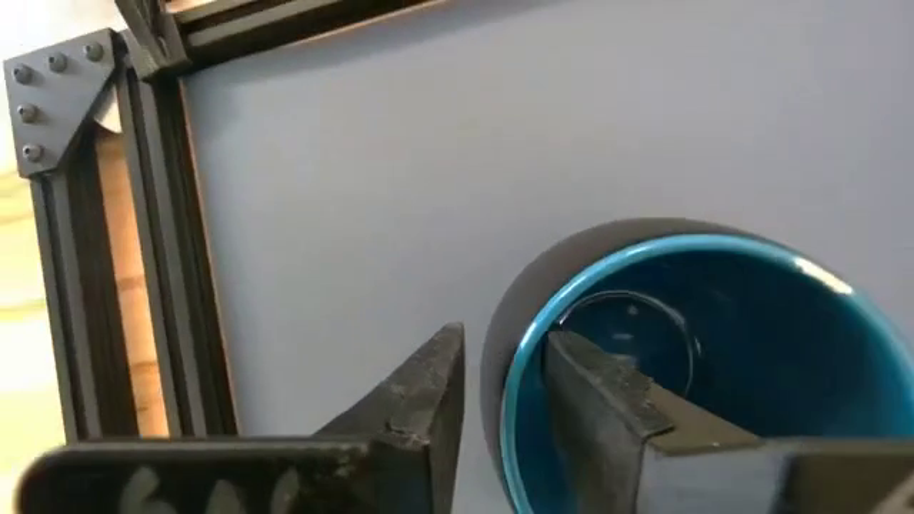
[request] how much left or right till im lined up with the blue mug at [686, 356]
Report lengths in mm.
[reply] right: 72
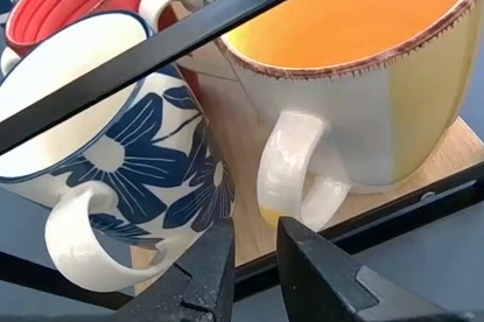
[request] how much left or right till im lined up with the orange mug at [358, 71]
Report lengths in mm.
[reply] right: 33
